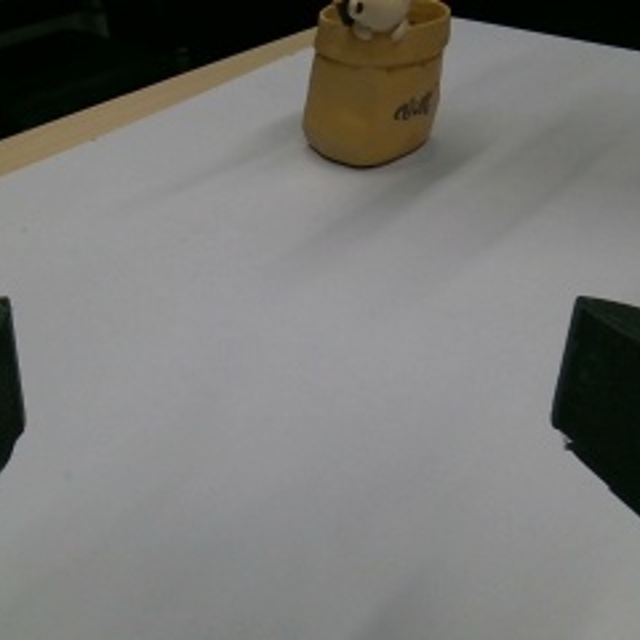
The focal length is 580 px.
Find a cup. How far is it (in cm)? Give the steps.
Position in the image: (377, 94)
Edge pixels: (310, 70), (439, 90)
Size in the image = sqrt((439 - 310)**2 + (90 - 70)**2) = 131 px
Real size ~ 7.7 cm
Depth = focal length * real size / size in the image = 580 * 7.7 / 131 = 34.1 cm
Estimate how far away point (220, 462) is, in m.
0.20
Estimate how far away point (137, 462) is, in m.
0.20
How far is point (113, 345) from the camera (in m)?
0.25
